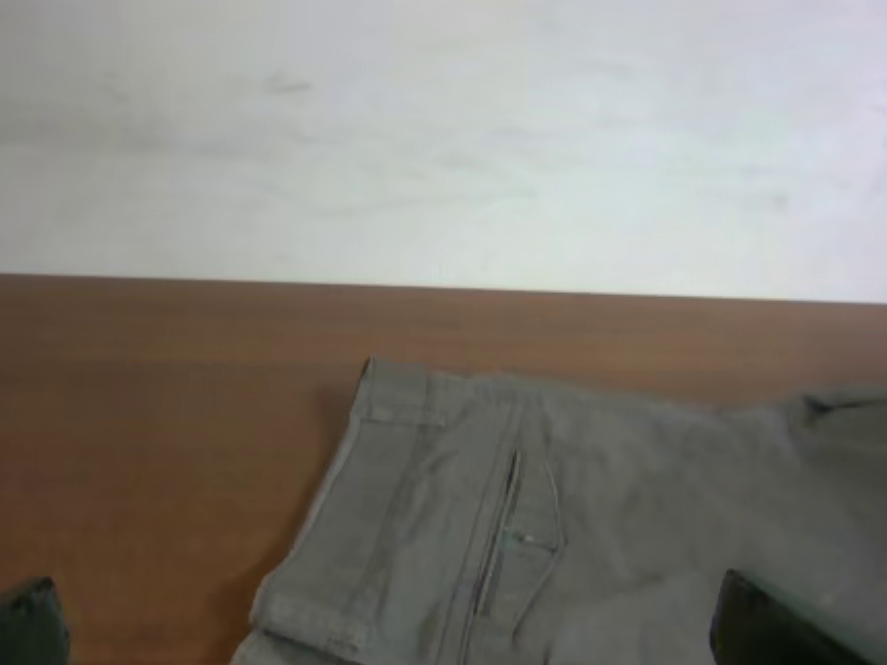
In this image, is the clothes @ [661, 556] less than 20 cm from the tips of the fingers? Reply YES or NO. NO
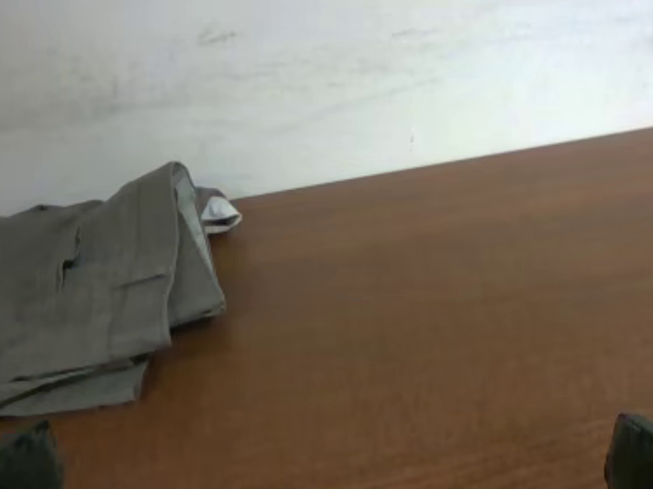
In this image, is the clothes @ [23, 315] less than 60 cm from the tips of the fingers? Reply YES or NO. YES
